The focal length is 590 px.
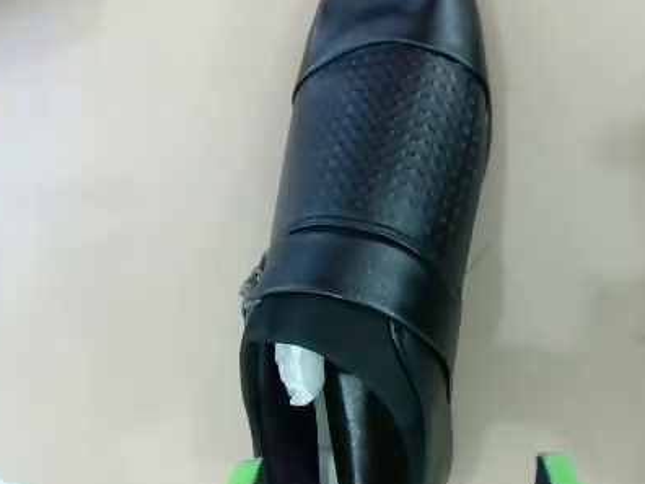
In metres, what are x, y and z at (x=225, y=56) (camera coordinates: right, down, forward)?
(-0.050, -0.095, 0.290)

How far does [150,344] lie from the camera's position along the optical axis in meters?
0.332

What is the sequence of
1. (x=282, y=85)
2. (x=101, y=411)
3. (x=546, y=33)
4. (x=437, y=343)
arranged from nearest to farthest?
(x=437, y=343), (x=546, y=33), (x=282, y=85), (x=101, y=411)

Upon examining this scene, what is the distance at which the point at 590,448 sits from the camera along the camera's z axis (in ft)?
0.763

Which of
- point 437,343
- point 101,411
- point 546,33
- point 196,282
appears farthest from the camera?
point 101,411

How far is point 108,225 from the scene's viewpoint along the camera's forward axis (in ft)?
1.104

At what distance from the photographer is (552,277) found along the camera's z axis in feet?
0.768

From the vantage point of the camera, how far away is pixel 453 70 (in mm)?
205

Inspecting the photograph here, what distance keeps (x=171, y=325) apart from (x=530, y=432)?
199mm

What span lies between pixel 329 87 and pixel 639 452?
203mm

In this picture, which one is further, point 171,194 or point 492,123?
point 171,194

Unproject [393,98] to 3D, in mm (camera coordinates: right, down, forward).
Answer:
(24, -50, 202)

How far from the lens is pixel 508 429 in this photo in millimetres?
248

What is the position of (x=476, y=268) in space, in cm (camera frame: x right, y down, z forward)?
(6.6, 1.1, 24.8)

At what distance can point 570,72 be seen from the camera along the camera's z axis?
222 millimetres

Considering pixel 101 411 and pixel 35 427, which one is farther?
pixel 35 427

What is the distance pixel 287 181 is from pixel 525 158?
0.324ft

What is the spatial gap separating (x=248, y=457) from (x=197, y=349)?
66mm

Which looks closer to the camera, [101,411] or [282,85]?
[282,85]

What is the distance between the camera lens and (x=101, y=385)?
35.6 centimetres

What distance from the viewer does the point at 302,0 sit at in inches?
10.61

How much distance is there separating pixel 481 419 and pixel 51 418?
306mm

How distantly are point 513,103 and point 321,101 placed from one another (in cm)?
8.1
